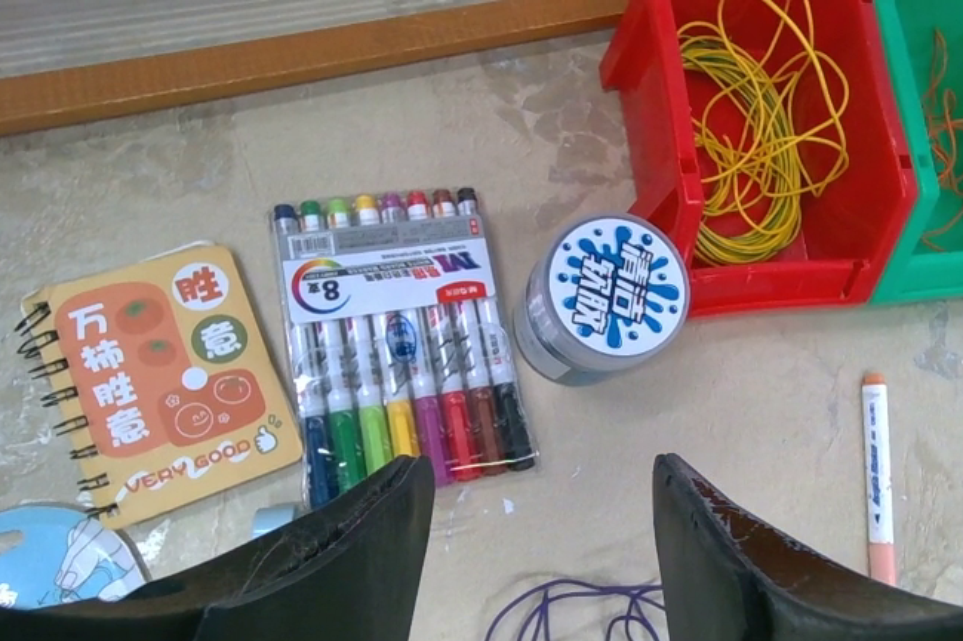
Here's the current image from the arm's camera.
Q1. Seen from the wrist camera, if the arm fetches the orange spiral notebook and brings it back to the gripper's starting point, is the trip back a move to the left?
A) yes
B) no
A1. B

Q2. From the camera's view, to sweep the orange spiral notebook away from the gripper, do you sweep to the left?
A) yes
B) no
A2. A

